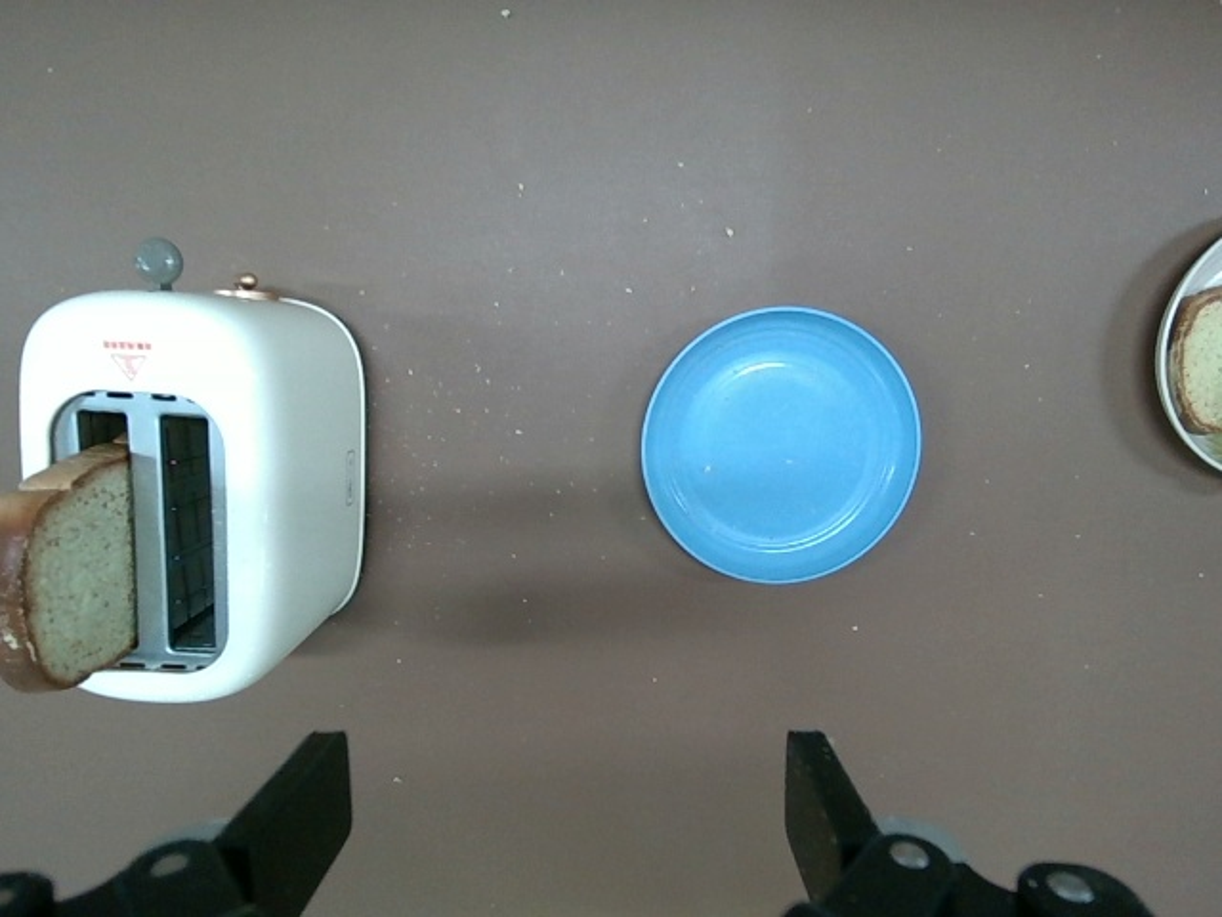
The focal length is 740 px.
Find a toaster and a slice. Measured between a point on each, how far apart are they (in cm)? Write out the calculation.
Toaster: at (231, 390), depth ~ 37.3 cm
Slice: at (65, 524), depth ~ 33.7 cm
Difference in the image plane ~ 8.7 cm
Depth difference = 37.3 - 33.7 = 3.6 cm
Distance = sqrt(difference in the image plane**2 + depth difference**2) = sqrt(8.7**2 + 3.6**2) = 9.4 cm
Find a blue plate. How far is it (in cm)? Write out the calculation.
Location: (783, 421)
Edge pixels: (642, 444), (919, 444)
Size in the image = 919 - 642 = 277 px
True size ~ 19.7 cm
Depth = focal length * true size / size in the image = 740 * 19.7 / 277 = 52.6 cm
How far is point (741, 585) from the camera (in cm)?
56.5
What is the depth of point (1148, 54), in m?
0.51
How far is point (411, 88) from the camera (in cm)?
50.0
